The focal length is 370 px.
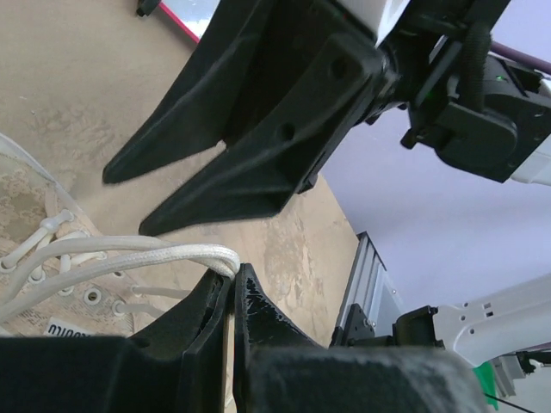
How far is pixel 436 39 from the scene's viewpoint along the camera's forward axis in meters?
0.224

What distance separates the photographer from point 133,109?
1.203ft

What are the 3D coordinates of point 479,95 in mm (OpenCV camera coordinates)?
(117, -64, 220)

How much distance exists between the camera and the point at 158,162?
0.632ft

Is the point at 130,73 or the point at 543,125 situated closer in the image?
the point at 543,125

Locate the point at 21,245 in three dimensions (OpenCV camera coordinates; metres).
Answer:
(-0.136, 0.021, 0.188)

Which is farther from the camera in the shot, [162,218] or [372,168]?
[372,168]

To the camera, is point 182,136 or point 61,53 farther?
point 61,53

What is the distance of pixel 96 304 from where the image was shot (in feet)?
0.649

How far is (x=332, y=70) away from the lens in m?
0.148

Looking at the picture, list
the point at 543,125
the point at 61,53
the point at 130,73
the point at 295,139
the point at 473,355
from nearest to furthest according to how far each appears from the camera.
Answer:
1. the point at 295,139
2. the point at 543,125
3. the point at 61,53
4. the point at 130,73
5. the point at 473,355

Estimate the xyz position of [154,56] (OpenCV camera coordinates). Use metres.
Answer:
(-0.142, -0.175, 0.424)

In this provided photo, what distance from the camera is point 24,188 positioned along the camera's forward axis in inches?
8.25

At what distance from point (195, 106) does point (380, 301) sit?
0.638 meters

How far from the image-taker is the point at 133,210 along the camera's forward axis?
32.5cm

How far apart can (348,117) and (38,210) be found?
0.190m

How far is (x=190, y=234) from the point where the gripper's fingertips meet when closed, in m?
0.238

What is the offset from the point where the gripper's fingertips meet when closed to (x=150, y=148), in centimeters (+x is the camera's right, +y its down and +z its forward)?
(-4.4, -5.5, 3.1)

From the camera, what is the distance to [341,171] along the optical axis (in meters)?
0.739

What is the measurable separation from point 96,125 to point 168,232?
0.205 metres

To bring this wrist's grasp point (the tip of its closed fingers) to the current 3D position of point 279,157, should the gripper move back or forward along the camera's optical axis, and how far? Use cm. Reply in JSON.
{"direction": "forward", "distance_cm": 4.0}

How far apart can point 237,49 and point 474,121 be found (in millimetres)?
145

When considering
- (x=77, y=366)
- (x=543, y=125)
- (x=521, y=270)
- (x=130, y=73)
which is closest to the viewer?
(x=77, y=366)

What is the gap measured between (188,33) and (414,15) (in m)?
0.334

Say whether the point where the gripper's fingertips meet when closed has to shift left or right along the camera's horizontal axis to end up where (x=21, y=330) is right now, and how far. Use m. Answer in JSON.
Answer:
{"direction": "left", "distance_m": 0.113}

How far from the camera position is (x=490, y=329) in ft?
1.337

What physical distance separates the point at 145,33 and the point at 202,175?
0.342 meters
